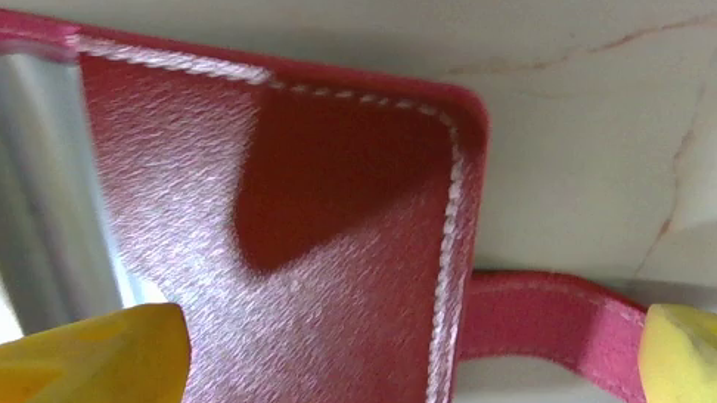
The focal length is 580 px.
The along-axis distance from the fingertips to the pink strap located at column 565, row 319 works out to 0.9 cm.
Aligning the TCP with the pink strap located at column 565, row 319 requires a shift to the right.
